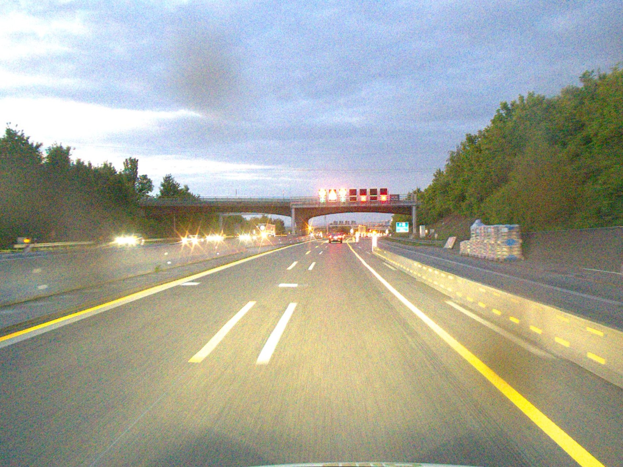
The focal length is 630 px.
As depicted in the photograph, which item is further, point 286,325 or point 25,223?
point 25,223

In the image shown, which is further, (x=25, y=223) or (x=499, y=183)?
(x=25, y=223)

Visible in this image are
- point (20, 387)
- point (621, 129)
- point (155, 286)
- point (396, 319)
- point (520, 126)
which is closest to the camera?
point (20, 387)

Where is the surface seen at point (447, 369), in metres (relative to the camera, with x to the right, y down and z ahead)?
(1.54, 1.46, 7.03)

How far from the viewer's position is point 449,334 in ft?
30.9

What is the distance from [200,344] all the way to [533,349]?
447 cm

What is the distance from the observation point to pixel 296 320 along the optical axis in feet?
35.8

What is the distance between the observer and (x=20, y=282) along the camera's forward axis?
507 inches

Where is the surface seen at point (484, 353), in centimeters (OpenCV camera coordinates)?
(219, 146, 791)

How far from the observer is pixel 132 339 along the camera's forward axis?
9002 millimetres

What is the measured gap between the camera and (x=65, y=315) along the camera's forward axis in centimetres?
1140

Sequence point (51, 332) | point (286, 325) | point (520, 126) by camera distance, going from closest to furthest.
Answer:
point (51, 332), point (286, 325), point (520, 126)

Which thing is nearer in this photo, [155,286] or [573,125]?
[155,286]

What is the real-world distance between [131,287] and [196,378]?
34.4ft

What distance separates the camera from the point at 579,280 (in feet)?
65.8

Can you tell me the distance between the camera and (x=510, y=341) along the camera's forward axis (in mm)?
8753

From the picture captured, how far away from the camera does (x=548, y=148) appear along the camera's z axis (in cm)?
3781

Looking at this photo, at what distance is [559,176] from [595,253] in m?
9.16

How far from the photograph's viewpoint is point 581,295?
1519 centimetres

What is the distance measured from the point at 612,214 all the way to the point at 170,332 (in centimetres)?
2171

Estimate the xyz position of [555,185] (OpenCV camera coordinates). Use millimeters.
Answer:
(12763, -2423, 32392)

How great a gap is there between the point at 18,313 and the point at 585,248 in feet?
69.2

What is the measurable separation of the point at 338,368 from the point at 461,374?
4.46 feet
